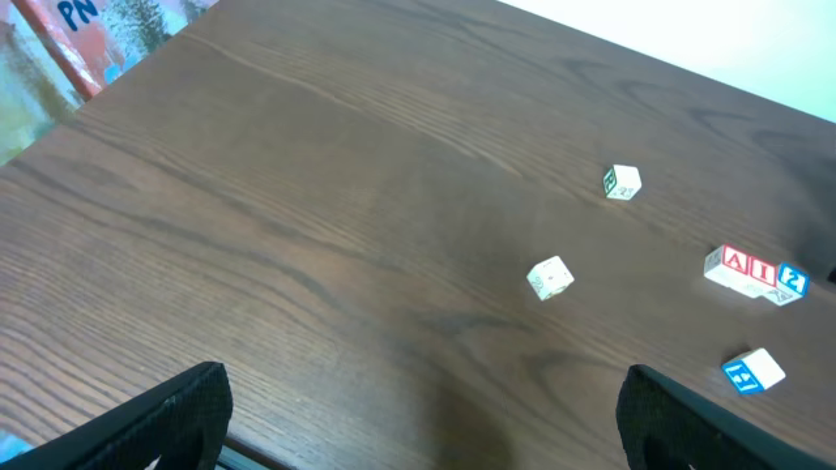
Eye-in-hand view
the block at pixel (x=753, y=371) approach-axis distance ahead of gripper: 229 mm
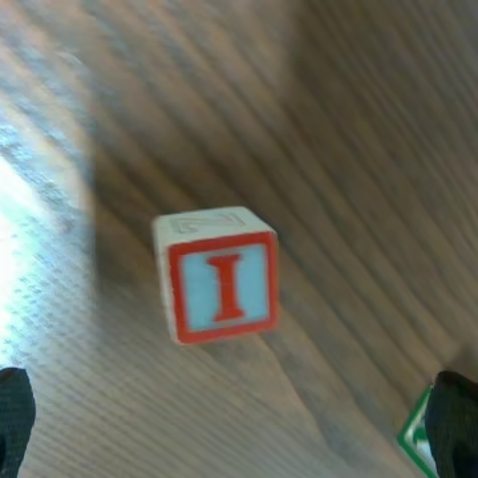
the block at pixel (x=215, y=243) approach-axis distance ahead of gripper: 30 mm
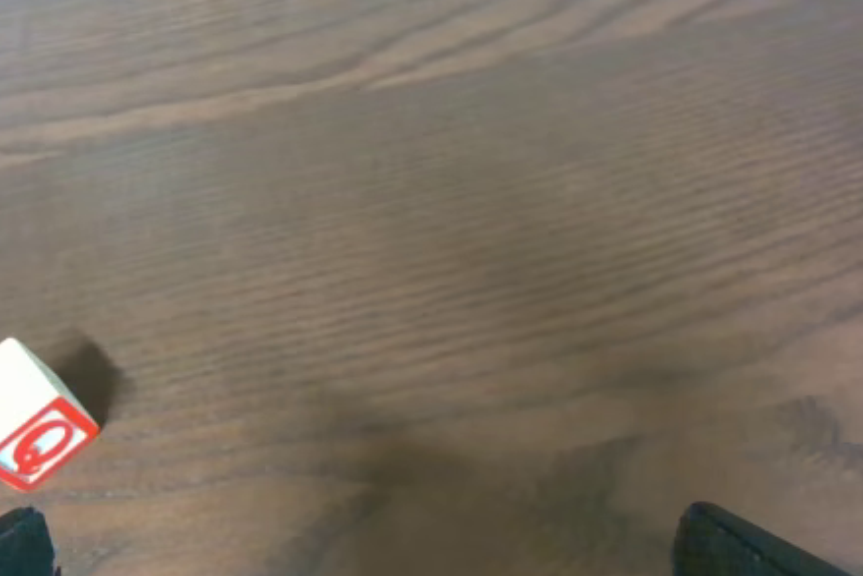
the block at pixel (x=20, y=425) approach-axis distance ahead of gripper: 85 mm
